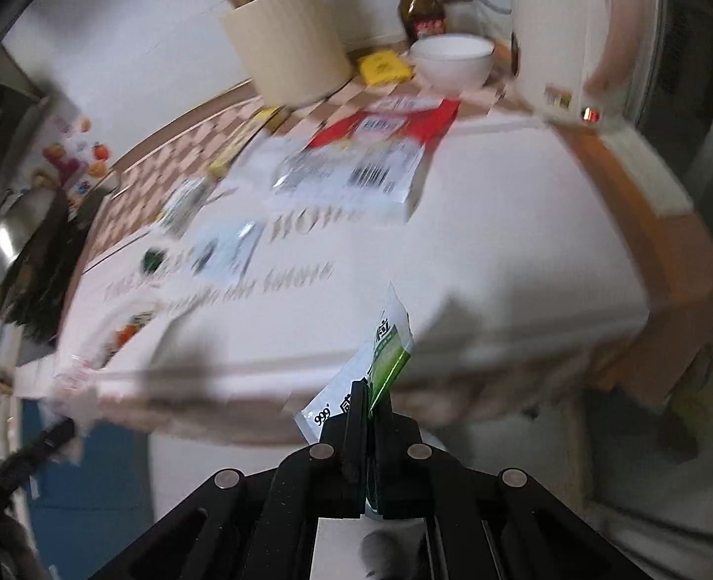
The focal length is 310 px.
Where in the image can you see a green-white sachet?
(372,372)

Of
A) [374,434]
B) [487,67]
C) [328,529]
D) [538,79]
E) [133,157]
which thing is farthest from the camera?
[328,529]

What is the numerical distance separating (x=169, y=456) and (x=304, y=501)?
157.9 centimetres

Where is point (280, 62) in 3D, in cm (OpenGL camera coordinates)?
(-11.6, 34.1, -35.5)

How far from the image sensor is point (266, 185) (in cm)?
34.8

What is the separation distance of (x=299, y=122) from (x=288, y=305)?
0.31 m

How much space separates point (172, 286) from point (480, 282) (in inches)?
13.43

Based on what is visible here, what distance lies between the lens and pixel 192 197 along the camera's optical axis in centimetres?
37.8

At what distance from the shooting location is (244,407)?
24.5 centimetres

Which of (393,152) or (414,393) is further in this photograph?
(393,152)

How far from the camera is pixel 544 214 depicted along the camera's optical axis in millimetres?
225

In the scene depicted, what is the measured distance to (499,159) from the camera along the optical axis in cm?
26.5

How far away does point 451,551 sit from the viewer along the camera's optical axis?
4.1cm

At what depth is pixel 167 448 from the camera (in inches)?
44.91

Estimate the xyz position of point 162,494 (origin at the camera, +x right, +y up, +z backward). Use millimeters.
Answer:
(-985, -983, -1042)

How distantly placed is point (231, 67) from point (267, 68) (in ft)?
0.67

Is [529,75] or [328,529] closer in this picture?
[529,75]

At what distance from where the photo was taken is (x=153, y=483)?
107.4cm
